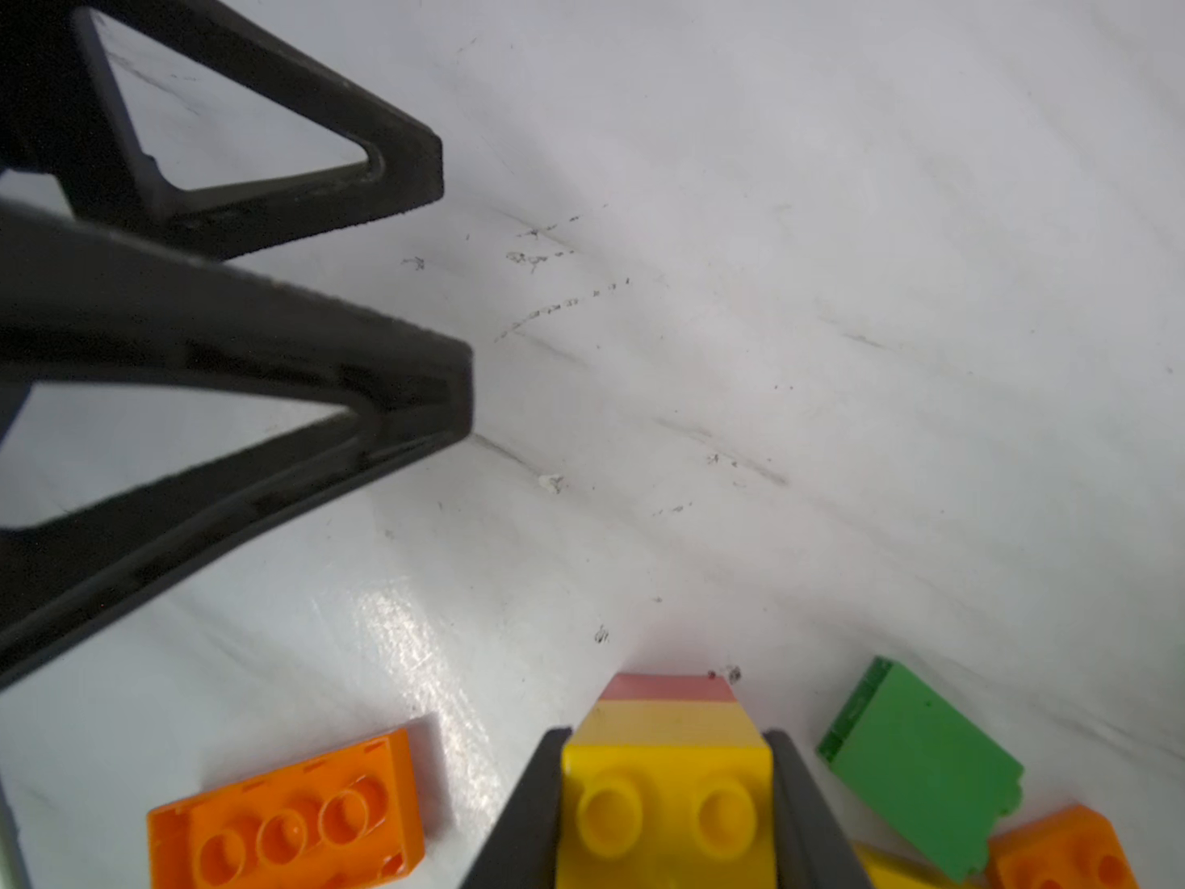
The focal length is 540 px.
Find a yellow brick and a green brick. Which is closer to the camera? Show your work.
Yellow brick: pixel (663, 886), depth: about 7.0 cm
Green brick: pixel (910, 755), depth: about 13.5 cm
Compare the depths: 7.0 < 13.5
Answer: yellow brick
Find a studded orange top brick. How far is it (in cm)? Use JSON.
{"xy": [1061, 876], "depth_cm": 13.2}
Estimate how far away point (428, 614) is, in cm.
15.9
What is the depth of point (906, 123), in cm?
19.2
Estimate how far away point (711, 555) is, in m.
0.16
